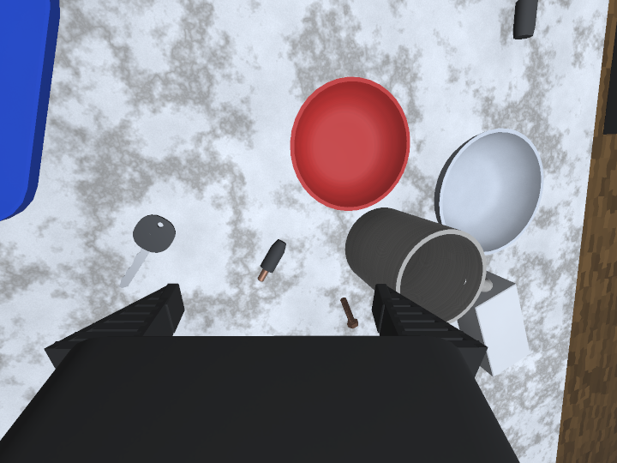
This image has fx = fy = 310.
[request] Could you work out the distance between the key at column 149, row 242 and point column 152, row 106 in cm?
[reply] 9.4 centimeters
[request] Could you work out the distance between point column 614, row 247 and the mug at column 429, row 272 in cm?
[reply] 174.5 centimeters
[request] Could you work out the distance between the bolt at column 349, row 314 and the plug at column 272, row 259 in cm?
[reply] 9.3 centimeters
[request] Could you work out the distance between the box at column 497, row 325 and the bowl at column 350, row 143 in cm?
[reply] 22.2 centimeters
[request] Could you work out the distance between point column 572, row 368 and point column 64, row 13 in cm?
[reply] 216.1 centimeters
[request] Could you work out the distance between point column 506, row 165 and point column 31, row 151 in cm?
[reply] 36.4 centimeters
[request] Depth to the bolt at column 349, row 314, please. In cm, please.
[reply] 28.6 centimeters
[request] how far away is the mug at column 429, row 272 from the camera in this shot
In cm, please.
[reply] 26.4 centimeters
